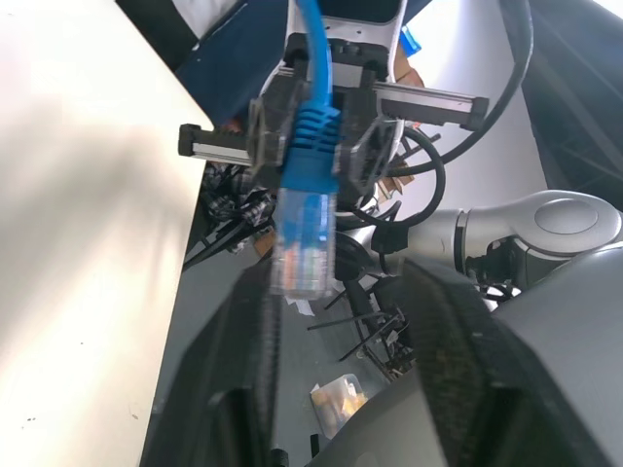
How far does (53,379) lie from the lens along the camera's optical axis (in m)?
0.176

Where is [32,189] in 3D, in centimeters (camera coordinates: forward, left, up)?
(21.9, 16.2, 2.7)

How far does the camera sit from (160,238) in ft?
1.007

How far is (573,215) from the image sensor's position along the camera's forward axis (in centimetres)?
26.8

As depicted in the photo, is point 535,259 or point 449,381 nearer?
point 449,381

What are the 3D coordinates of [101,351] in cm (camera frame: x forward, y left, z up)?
(20.7, 11.5, -6.4)

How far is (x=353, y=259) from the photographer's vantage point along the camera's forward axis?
322 mm

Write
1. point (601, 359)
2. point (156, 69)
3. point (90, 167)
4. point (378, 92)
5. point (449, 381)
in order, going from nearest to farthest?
point (449, 381)
point (378, 92)
point (601, 359)
point (90, 167)
point (156, 69)

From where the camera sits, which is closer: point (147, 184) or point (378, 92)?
point (378, 92)

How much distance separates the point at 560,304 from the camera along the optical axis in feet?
0.779

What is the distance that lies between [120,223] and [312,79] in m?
0.226

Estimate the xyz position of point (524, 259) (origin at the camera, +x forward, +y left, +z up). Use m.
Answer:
(0.284, -0.158, -0.018)

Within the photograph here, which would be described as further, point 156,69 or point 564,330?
point 156,69

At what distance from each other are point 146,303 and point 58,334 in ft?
0.225

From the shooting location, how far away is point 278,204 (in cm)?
8.4

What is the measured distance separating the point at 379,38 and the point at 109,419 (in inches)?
8.51

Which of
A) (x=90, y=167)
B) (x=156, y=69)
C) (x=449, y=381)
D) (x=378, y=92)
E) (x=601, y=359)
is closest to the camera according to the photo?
(x=449, y=381)

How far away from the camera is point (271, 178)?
0.088m

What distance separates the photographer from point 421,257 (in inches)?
12.72

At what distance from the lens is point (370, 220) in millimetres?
306

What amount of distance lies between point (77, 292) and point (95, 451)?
8.3 centimetres

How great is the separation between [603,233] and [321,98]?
25.6 centimetres

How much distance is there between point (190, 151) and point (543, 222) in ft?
0.822
